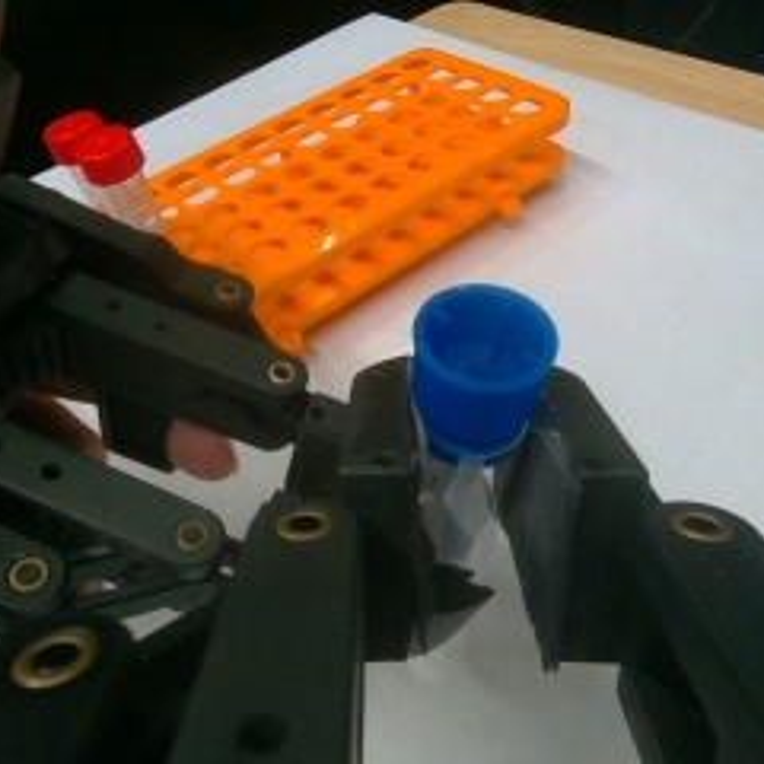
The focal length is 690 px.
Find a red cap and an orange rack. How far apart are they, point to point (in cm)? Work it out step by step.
Red cap: pixel (109, 157), depth ≈ 22.8 cm
Orange rack: pixel (323, 198), depth ≈ 32.1 cm
Gap in the image plane ≈ 6.2 cm
Depth gap = 32.1 − 22.8 = 9.3 cm
Distance = √(gap in the image plane² + depth gap²) = √(6.2² + 9.3²) = 11.2 cm
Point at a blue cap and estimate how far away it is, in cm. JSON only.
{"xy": [485, 339], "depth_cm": 7.7}
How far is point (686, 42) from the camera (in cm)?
139.8
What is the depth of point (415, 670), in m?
0.220
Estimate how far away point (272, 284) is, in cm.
29.1
